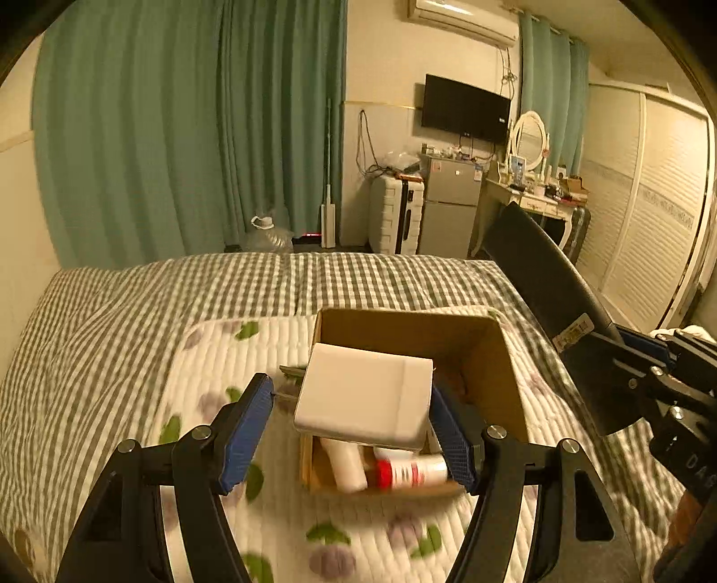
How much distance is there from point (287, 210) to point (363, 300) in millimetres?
1835

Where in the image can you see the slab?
[537,278]

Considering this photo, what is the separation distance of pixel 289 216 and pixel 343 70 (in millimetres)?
1236

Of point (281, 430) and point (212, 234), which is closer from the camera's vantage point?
point (281, 430)

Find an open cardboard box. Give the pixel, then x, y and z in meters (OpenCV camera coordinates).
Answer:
[493,358], at (0.177, 0.064, 0.301)

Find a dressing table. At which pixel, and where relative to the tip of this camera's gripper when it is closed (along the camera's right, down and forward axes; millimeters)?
(533,197), offset (1337, -826, 1422)

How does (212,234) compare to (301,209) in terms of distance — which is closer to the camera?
(212,234)

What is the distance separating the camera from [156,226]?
1.034 meters

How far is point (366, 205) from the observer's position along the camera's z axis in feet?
6.820

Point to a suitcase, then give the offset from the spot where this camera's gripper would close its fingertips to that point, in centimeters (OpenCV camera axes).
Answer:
(397, 215), offset (31.5, -62.3, 156.2)

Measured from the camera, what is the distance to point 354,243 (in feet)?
7.499

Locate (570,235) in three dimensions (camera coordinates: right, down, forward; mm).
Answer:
(1925, -620, 1751)

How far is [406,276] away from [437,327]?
21.5 centimetres

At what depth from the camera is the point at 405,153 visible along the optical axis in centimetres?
164.0

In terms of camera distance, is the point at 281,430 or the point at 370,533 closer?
the point at 370,533

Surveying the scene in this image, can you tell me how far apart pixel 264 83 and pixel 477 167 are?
65.30 inches

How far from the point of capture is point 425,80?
146.9 centimetres

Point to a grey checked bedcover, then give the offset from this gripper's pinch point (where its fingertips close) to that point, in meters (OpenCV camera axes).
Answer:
(134, 305), offset (-0.396, -0.037, 0.268)

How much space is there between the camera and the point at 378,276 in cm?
52.3

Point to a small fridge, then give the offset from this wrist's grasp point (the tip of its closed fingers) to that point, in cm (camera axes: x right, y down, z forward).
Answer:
(450, 210), offset (69.7, -69.1, 158.0)

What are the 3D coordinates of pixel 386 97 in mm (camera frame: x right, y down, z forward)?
(275, -1522, 1576)

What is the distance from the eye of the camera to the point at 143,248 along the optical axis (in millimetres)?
1001

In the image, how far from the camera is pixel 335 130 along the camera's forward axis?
173.1 centimetres
